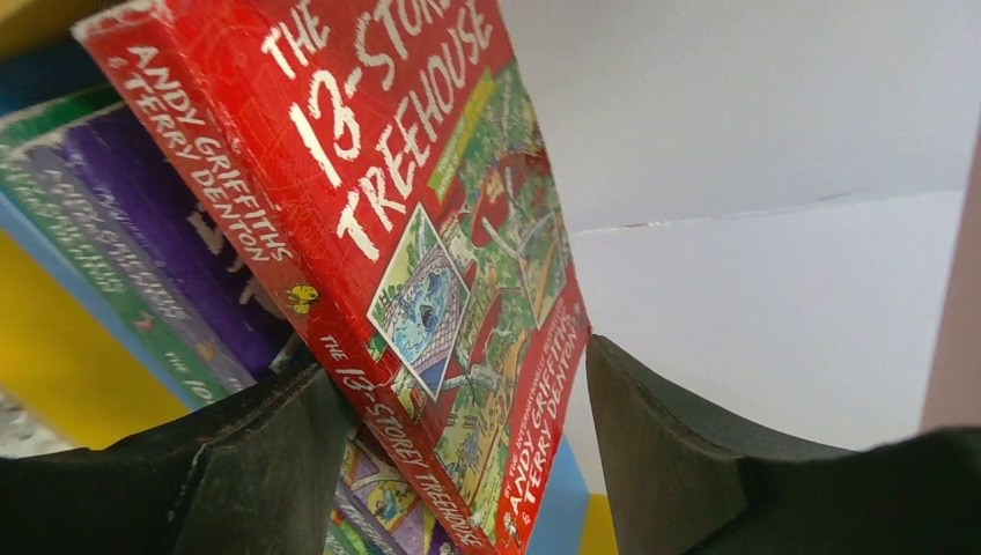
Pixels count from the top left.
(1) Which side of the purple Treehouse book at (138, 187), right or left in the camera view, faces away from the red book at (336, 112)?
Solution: left
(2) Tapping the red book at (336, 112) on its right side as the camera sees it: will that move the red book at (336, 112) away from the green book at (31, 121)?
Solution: no
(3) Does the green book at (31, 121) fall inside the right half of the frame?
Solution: no
